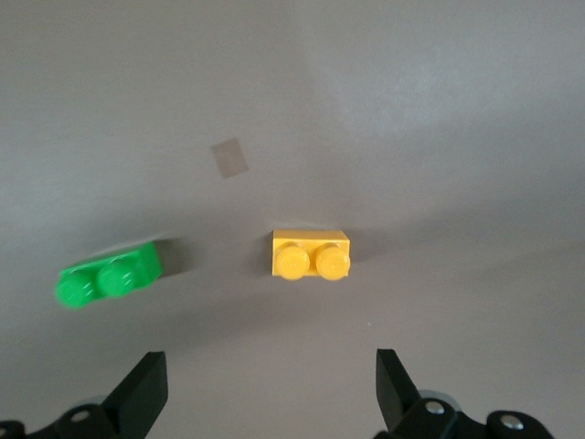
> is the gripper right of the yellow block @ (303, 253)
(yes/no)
no
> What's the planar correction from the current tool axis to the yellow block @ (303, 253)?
0.017 meters to the right, 0.029 meters up
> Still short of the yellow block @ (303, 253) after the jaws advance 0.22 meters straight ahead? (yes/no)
no
